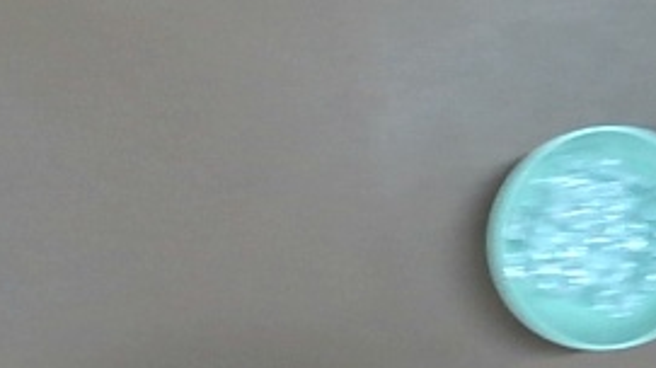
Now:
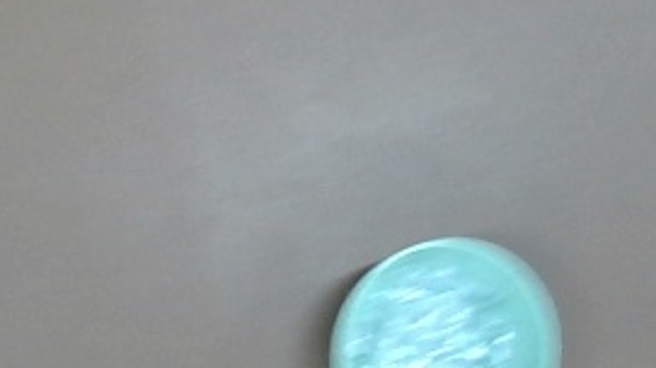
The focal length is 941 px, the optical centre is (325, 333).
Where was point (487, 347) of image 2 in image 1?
[647, 241]
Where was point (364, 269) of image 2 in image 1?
[526, 154]
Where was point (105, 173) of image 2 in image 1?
[281, 50]
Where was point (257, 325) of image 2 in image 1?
[418, 205]
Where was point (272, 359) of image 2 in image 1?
[430, 239]
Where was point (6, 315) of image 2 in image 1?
[183, 182]
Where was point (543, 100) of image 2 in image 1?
out of view
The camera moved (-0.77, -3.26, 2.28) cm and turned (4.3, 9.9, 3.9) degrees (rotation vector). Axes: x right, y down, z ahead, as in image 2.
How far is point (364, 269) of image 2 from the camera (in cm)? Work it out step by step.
In image 1: (526, 154)
Lens distortion: small
With the camera's turn undone = (526, 154) rotated by (-4.3, -9.9, -3.9) degrees = (349, 222)
Shift in y = 222 − 269 = -47 px
Pixels from centre = 222 − 333 = -111 px
Depth = (focal length × move down − pixels from centre × move ahead) / shift = (941 × (-3.26) − (-111) × 2.28) / (-47) = (-3067.66 − (-253.08)) / (-47) = -2814.58 / (-47) = 59.9 cm
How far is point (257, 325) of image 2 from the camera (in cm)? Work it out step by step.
In image 1: (418, 205)
Lens distortion: small
With the camera's turn undone = (418, 205) rotated by (-4.3, -9.9, -3.9) degrees = (248, 276)
Shift in y = 276 − 325 = -49 px
Pixels from centre = 276 − 333 = -57 px
Depth = (focal length × move down − pixels from centre × move ahead) / shift = (941 × (-3.26) − (-57) × 2.28) / (-49) = (-3067.66 − (-129.96)) / (-49) = -2937.7 / (-49) = 60.0 cm
